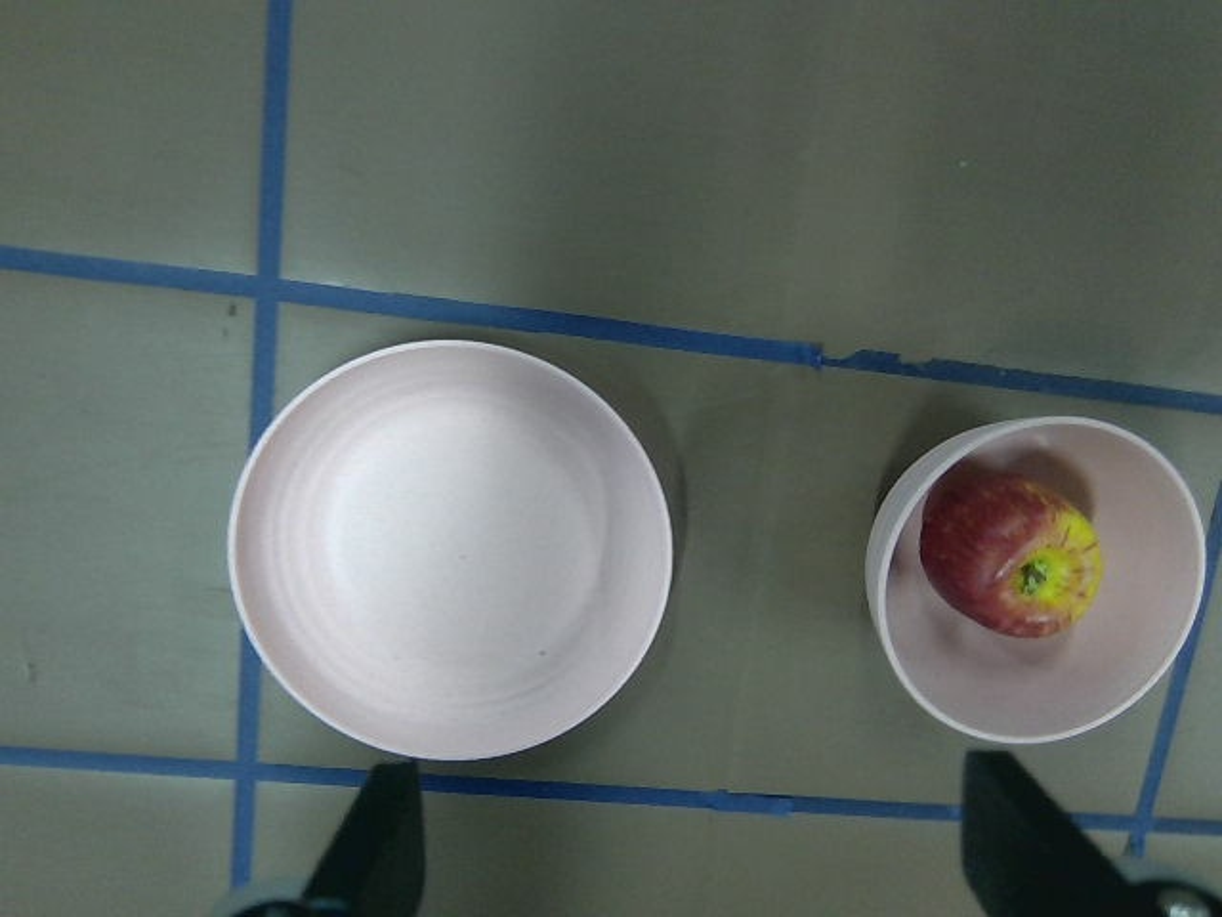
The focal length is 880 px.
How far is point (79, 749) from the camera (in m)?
0.436
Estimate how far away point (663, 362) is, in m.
0.421
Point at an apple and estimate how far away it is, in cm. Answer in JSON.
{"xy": [1012, 554], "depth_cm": 38.0}
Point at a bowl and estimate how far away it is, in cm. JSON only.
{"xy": [451, 520], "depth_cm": 42.4}
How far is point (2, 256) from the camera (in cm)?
38.7
